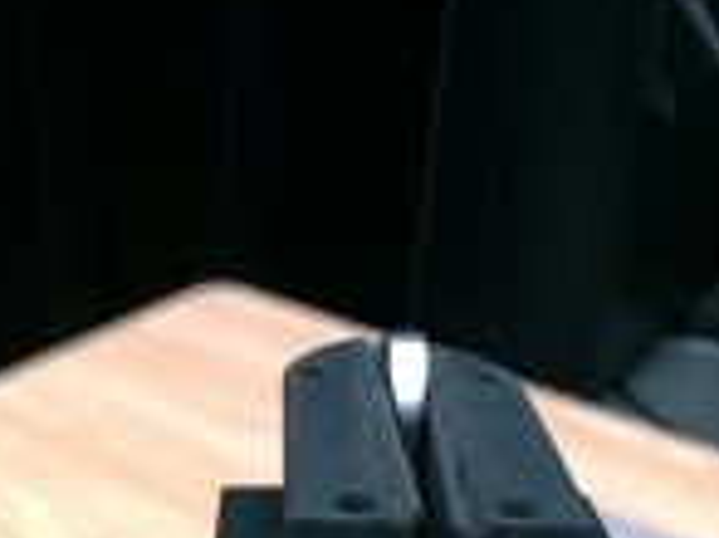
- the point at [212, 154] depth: 152 centimeters
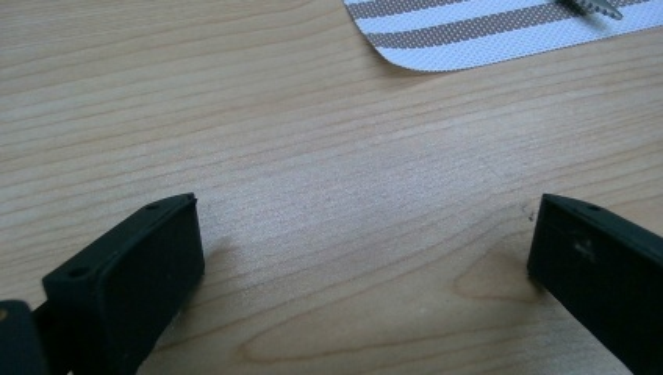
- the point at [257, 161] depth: 11 centimeters
